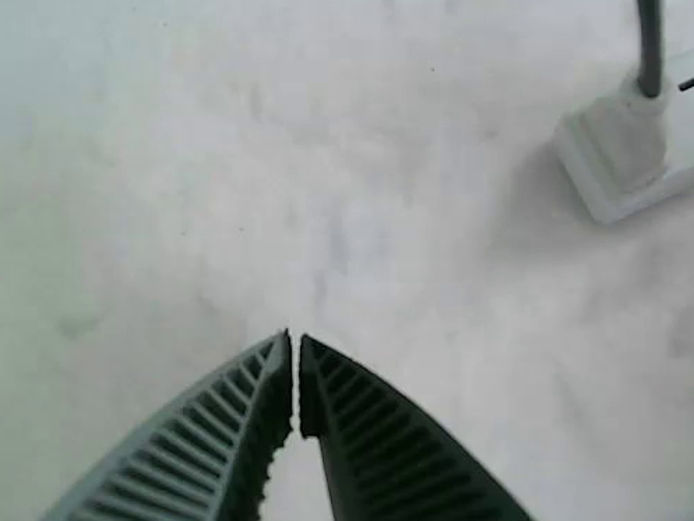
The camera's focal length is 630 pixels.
Tell me if the spot at pixel (117, 389) is nearer to the camera than 90 mm. Answer: No.
If I'm looking through this camera, how far away is the spot at pixel (454, 38), in millimetres? Leave out the unit. Answer: 186
The spot at pixel (197, 4) is how far from the camera, in millimetres? Leave out the unit. Answer: 202
Could you estimate how far the spot at pixel (397, 157) is from the camera, in millimetres? Leave out the unit. Answer: 182
Give me the depth of the spot at pixel (291, 313). Give it in millimetres. Leave out the unit. Answer: 177
